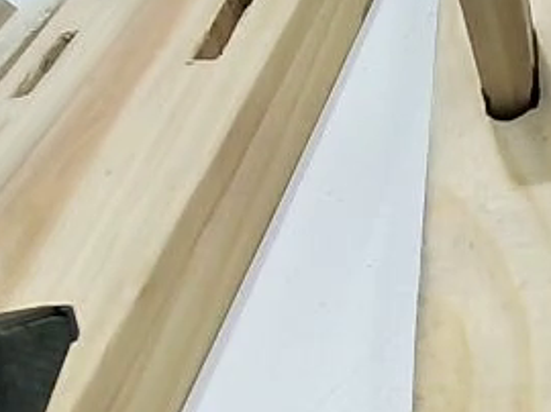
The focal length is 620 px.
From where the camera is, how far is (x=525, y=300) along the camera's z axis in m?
0.095

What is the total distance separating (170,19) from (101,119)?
4.6cm

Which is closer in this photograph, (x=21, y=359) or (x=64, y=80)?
(x=21, y=359)

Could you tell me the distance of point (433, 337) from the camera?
0.099 metres

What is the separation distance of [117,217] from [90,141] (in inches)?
1.69

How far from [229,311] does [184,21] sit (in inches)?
4.20

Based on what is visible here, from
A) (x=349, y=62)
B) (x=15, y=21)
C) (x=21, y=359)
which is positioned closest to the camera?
(x=21, y=359)

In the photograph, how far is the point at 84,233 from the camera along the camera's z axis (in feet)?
0.547

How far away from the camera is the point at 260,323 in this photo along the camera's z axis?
0.496ft

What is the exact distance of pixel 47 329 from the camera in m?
0.095

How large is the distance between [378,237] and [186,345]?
5.2 cm

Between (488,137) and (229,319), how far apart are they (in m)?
0.078

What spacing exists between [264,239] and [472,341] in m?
0.083

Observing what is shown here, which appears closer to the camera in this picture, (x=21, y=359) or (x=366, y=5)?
(x=21, y=359)

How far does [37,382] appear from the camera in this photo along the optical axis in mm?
92

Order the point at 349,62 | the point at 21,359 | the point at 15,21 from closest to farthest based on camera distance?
the point at 21,359
the point at 349,62
the point at 15,21

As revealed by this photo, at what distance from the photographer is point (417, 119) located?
0.552 ft

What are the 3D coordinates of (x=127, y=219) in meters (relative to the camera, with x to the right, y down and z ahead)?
(-0.036, 0.004, 0.161)

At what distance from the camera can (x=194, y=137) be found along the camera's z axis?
0.170 meters

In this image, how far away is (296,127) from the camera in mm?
184

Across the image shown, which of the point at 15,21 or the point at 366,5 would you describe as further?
the point at 15,21

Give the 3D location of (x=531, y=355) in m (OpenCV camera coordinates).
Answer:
(0.039, 0.023, 0.089)

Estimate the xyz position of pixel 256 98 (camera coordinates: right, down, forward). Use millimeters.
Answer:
(-4, -28, 173)
